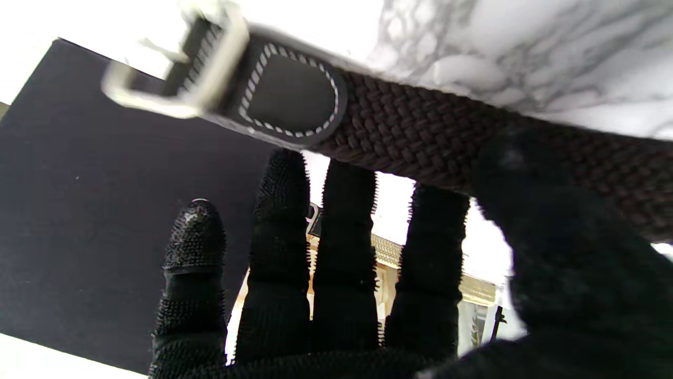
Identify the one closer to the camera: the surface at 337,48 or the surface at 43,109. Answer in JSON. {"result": "surface at 337,48"}
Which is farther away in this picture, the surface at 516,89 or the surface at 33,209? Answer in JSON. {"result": "surface at 33,209"}
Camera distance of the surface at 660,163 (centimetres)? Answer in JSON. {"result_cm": 8.0}
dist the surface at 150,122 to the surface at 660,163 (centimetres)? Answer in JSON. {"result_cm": 20.9}
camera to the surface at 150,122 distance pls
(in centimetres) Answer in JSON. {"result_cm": 15.6}
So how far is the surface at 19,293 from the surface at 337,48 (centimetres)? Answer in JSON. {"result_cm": 17.6}
